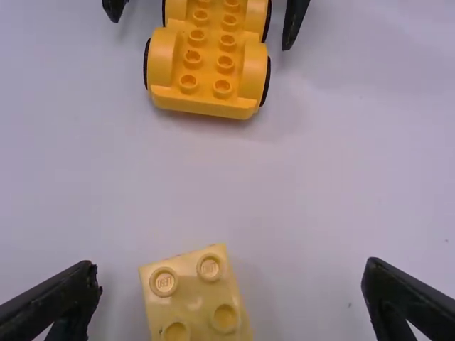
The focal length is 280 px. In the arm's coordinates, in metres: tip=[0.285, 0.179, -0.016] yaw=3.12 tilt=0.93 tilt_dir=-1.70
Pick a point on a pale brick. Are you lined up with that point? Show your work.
Pale brick: at (192, 287)
Going straight down, the gripper lands at: (228, 277)
Gap right in the picture ≈ -0.013 m
Gap up in the picture ≈ -0.004 m
Picture right, in the arm's axes = (cos(yaw), sin(yaw)) = (cos(3.12), sin(3.12)) = (-1.000, 0.022)
Picture up, in the arm's axes = (-sin(yaw), cos(yaw)) = (-0.022, -1.000)
Move = gap right × picture right + gap up × picture up = -0.013 × (-1.000, 0.022) + (-0.004) × (-0.022, -1.000) = (0.013, 0.004) m
Target = tip + move = (0.285, 0.179) + (0.013, 0.004) = (0.298, 0.183) m
Distance to move = √(0.013² + 0.004²) = 0.014 m
Lined up (within 0.02 m)? 0.014 < 0.02, so yes
